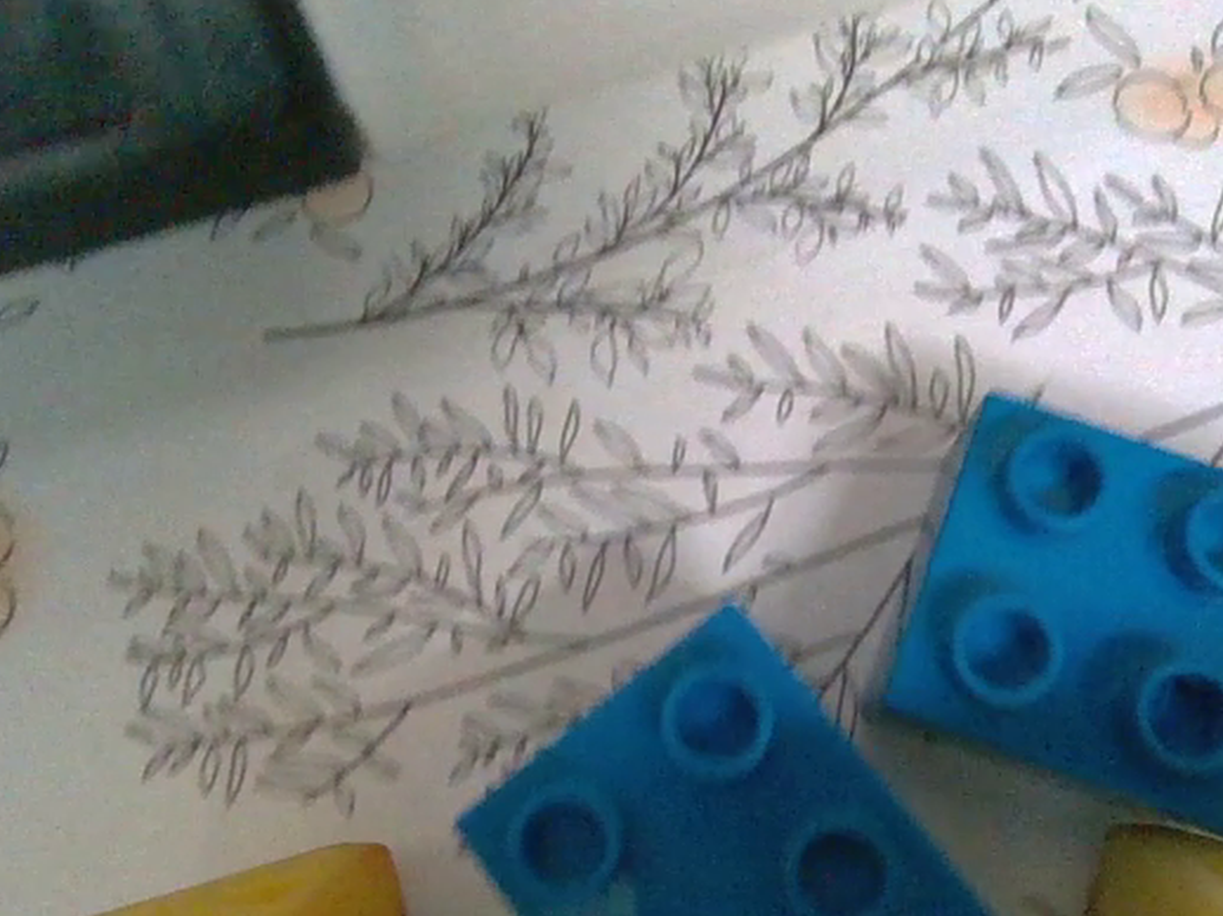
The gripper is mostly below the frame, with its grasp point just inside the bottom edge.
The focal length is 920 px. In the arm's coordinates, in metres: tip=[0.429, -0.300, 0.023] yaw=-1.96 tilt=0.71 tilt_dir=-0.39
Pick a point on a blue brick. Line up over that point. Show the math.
Blue brick: pixel (726, 884)
Spot straight below the gripper: (748, 881)
Gap right in the picture: about -0.002 m
Gap up in the picture: about 0.001 m
Picture right, in the arm's axes = (cos(yaw), sin(yaw)) = (cos(-1.96), sin(-1.96)) = (-0.379, -0.925)
Picture up, in the arm's axes = (-sin(yaw), cos(yaw)) = (0.925, -0.379)
Move = gap right * picture right + gap up * picture up = -0.002 * (-0.379, -0.925) + 0.001 * (0.925, -0.379) = (0.002, 0.001) m
New position = tip + move = (0.429, -0.300) + (0.002, 0.001) = (0.431, -0.299) m
Distance to move = sqrt(0.002^2 + 0.001^2) = 0.002 m
Already lined up (within 0.02 m)? 0.002 < 0.02, so yes
